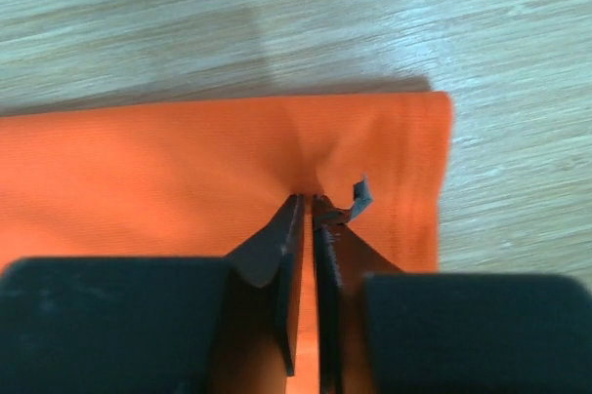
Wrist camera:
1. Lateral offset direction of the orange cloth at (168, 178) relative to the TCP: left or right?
Left.
